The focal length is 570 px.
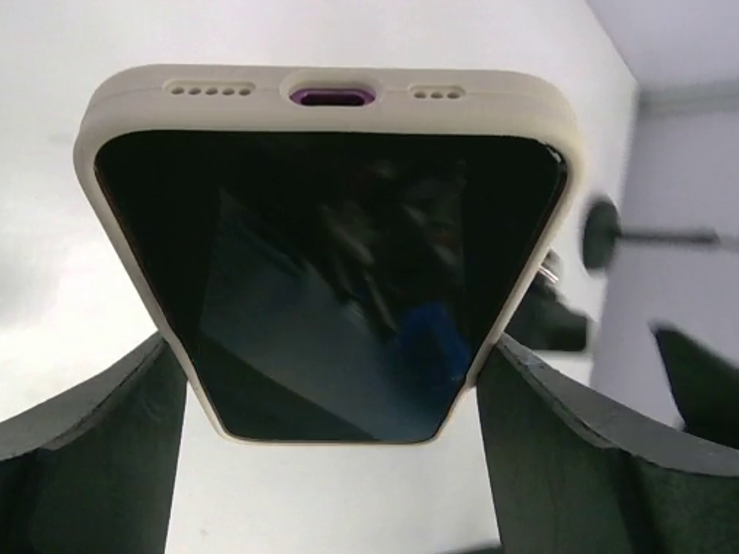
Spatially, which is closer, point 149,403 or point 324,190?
point 324,190

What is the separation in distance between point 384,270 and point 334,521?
425 mm

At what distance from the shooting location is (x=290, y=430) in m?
0.177

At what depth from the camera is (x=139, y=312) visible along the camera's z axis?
0.332 m

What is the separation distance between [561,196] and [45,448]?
8.0 cm

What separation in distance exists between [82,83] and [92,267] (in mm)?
99

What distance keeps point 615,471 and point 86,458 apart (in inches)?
2.87

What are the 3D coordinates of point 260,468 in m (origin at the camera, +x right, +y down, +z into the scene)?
(-0.079, 0.139, 0.411)

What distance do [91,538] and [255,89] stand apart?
7.0cm

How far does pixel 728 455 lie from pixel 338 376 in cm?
8.9

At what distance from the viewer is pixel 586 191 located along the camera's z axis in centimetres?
81.8

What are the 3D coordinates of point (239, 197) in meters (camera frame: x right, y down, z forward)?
(-0.020, -0.012, 0.086)

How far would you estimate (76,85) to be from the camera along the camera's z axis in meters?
0.294

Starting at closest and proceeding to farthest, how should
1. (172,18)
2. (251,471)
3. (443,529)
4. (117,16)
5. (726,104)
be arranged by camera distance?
(117,16) < (172,18) < (251,471) < (443,529) < (726,104)

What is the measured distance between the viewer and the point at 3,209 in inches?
10.76

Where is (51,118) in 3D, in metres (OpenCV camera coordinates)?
(-0.164, -0.082, 0.286)

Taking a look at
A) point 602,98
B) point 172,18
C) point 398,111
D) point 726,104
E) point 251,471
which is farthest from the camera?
point 726,104

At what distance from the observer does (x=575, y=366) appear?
84.5 cm

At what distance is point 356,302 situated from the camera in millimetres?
114

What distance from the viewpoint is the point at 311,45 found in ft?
1.357

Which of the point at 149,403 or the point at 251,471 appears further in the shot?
the point at 251,471

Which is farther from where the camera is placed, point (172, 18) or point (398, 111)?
point (172, 18)

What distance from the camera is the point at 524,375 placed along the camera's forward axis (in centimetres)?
11.0
